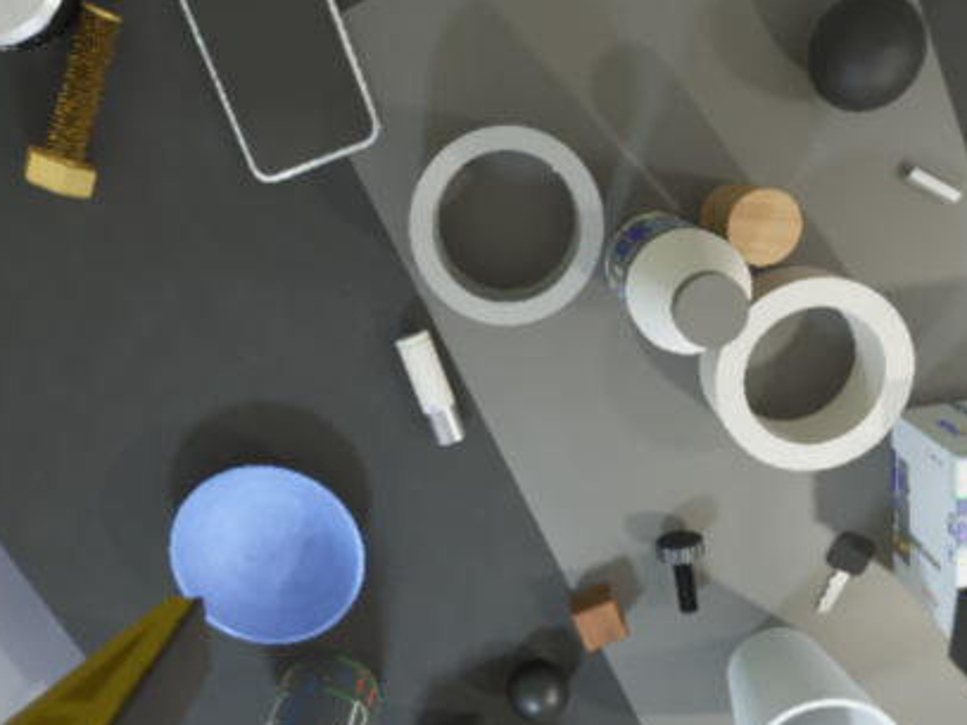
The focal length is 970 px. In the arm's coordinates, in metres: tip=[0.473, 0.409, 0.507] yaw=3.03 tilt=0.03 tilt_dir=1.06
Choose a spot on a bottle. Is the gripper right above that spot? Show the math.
Bottle: at (680, 284)
Where the gripper would land: (525, 253)
Offset right in the image ≈ 0.061 m
Offset up in the image ≈ 0.004 m
Image right, in the arm's axes = (cos(yaw), sin(yaw)) = (cos(3.03), sin(3.03)) = (-0.994, 0.111)
Image up, in the arm's axes = (-sin(yaw), cos(yaw)) = (-0.111, -0.994)
Move = offset right · image right + offset up · image up = 0.061 · (-0.994, 0.111) + 0.004 · (-0.111, -0.994) = (-0.061, 0.003) m
New position = tip + move = (0.473, 0.409) + (-0.061, 0.003) = (0.412, 0.412) m
Distance to move = √((-0.061)² + 0.003²) = 0.061 m
Lined up (within 0.02 m)? 0.061 ≥ 0.02, so no
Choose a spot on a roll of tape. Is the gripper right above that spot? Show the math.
Roll of tape: at (519, 298)
Where the gripper would land: (525, 253)
Offset right in the image ≈ -0.004 m
Offset up in the image ≈ -0.020 m
Image right, in the arm's axes = (cos(yaw), sin(yaw)) = (cos(3.03), sin(3.03)) = (-0.994, 0.111)
Image up, in the arm's axes = (-sin(yaw), cos(yaw)) = (-0.111, -0.994)
Move = offset right · image right + offset up · image up = -0.004 · (-0.994, 0.111) + (-0.020) · (-0.111, -0.994) = (0.006, 0.019) m
New position = tip + move = (0.473, 0.409) + (0.006, 0.019) = (0.479, 0.428) m
Distance to move = √(0.006² + 0.019²) = 0.01992 m
Lined up (within 0.02 m)? 0.01992 < 0.02, so yes
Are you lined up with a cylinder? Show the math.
Cylinder: at (754, 222)
Where the gripper would land: (525, 253)
Offset right in the image ≈ 0.110 m
Offset up in the image ≈ 0.021 m
Image right, in the arm's axes = (cos(yaw), sin(yaw)) = (cos(3.03), sin(3.03)) = (-0.994, 0.111)
Image up, in the arm's axes = (-sin(yaw), cos(yaw)) = (-0.111, -0.994)
Move = offset right · image right + offset up · image up = 0.110 · (-0.994, 0.111) + 0.021 · (-0.111, -0.994) = (-0.112, -0.009) m
New position = tip + move = (0.473, 0.409) + (-0.112, -0.009) = (0.361, 0.400) m
Distance to move = √((-0.112)² + (-0.009)²) = 0.112 m
Lined up (within 0.02 m)? 0.112 ≥ 0.02, so no
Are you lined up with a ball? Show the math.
Ball: at (866, 51)
Where the gripper would land: (525, 253)
Offset right in the image ≈ 0.160 m
Offset up in the image ≈ 0.098 m
Image right, in the arm's axes = (cos(yaw), sin(yaw)) = (cos(3.03), sin(3.03)) = (-0.994, 0.111)
Image up, in the arm's axes = (-sin(yaw), cos(yaw)) = (-0.111, -0.994)
Move = offset right · image right + offset up · image up = 0.160 · (-0.994, 0.111) + 0.098 · (-0.111, -0.994) = (-0.170, -0.080) m
New position = tip + move = (0.473, 0.409) + (-0.170, -0.080) = (0.303, 0.329) m
Distance to move = √((-0.170)² + (-0.080)²) = 0.188 m
Lined up (within 0.02 m)? 0.188 ≥ 0.02, so no
